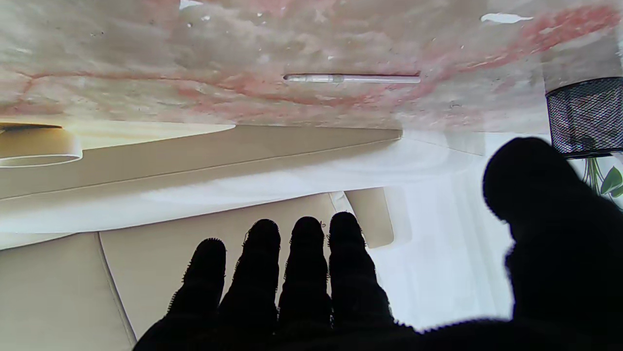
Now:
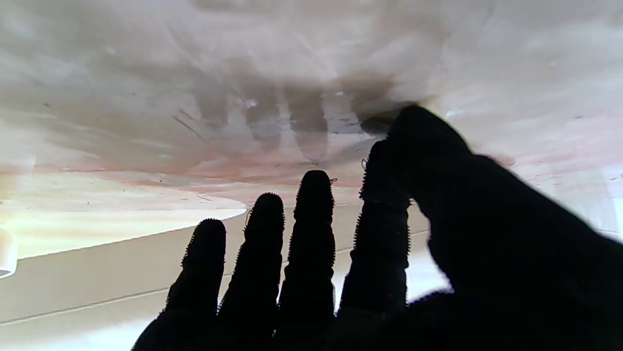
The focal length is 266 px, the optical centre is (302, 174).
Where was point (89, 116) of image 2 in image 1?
[200, 53]
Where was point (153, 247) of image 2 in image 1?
[174, 147]
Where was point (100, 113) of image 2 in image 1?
[205, 52]
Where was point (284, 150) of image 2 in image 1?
[268, 75]
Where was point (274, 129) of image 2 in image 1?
[266, 63]
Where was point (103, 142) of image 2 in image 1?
[194, 64]
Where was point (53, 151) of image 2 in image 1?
[167, 68]
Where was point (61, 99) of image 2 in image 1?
[197, 46]
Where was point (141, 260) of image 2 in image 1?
[167, 155]
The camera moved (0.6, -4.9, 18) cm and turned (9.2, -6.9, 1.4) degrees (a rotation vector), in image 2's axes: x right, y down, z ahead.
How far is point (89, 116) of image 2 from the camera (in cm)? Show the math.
Match in image 1: (200, 53)
Lens distortion: small
Corrected for the turn = (200, 53) rotated by (-9.2, 6.9, -1.4) degrees = (238, 107)
Shift in x = 238 - 89 = 149 px
Pixels from centre = 238 - 302 = -64 px
Depth = (focal length * move right - pixels from centre * move ahead) / shift = (266 * 0.6 - (-64) * 18) / 149 = (159.6 - (-1152)) / 149 = 1311.6 / 149 = 8.8 cm
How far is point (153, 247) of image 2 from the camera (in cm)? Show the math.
Match in image 1: (174, 147)
Lens distortion: small
Corrected for the turn = (174, 147) rotated by (-9.2, 6.9, -1.4) degrees = (212, 193)
Shift in x = 212 - 153 = 59 px
Pixels from centre = 212 - 302 = -90 px
Depth = (focal length * move right - pixels from centre * move ahead) / shift = (266 * 0.6 - (-90) * 18) / 59 = (159.6 - (-1620)) / 59 = 1779.6 / 59 = 30.2 cm
